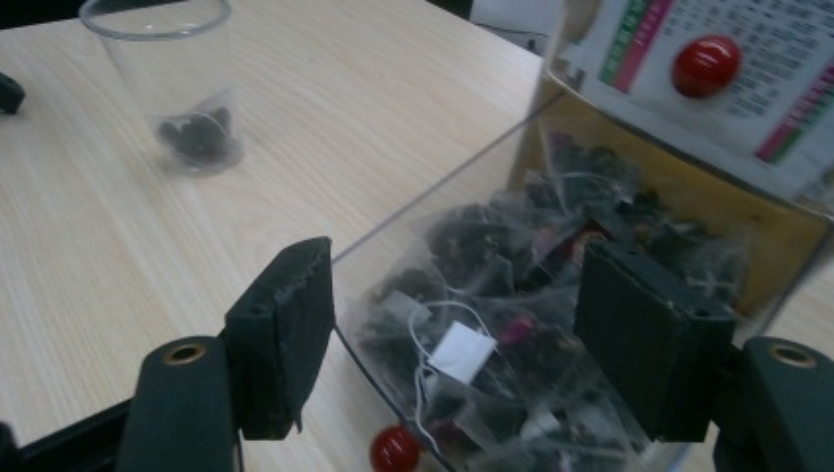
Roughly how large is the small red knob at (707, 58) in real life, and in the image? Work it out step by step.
Real size ≈ 1.7 cm
Endpoints: (707, 36), (707, 97)
Size in pixels = 97 − 36 = 61 px
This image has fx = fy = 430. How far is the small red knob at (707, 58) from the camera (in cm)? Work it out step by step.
Distance = focal length × real size / size in pixels = 430 × 1.7 / 61 = 12.0 cm
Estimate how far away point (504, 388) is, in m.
0.143
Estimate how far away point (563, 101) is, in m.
0.190
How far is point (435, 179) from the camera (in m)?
0.295
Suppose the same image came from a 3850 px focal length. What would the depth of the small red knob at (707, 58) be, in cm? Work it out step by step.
Distance = focal length × real size / size in pixels = 3850 × 1.7 / 61 = 107.3 cm
